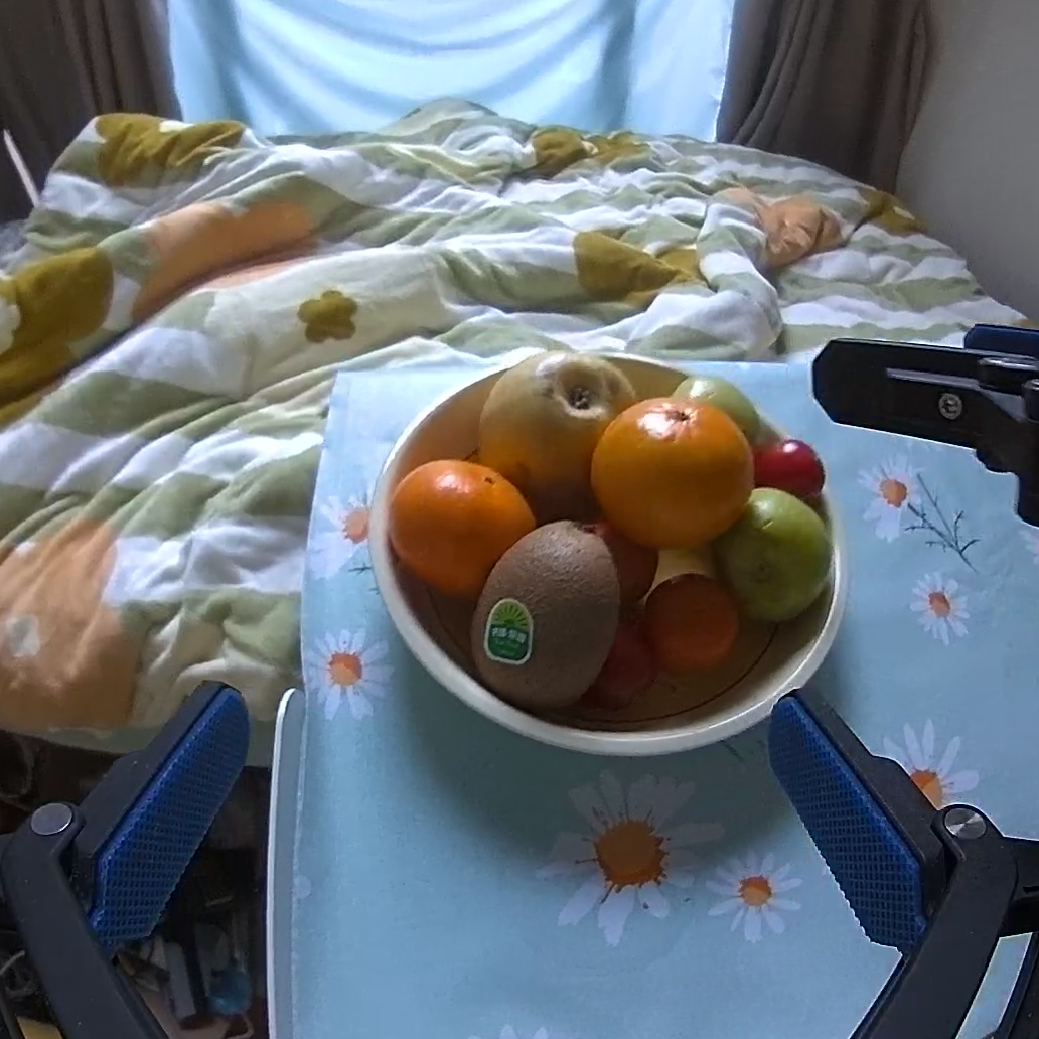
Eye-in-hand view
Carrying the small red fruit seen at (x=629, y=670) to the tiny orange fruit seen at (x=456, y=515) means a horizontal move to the left in the frame.
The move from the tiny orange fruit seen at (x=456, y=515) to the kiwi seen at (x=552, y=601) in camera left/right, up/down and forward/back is 3.2cm to the right, 2.7cm down and 2.5cm back.
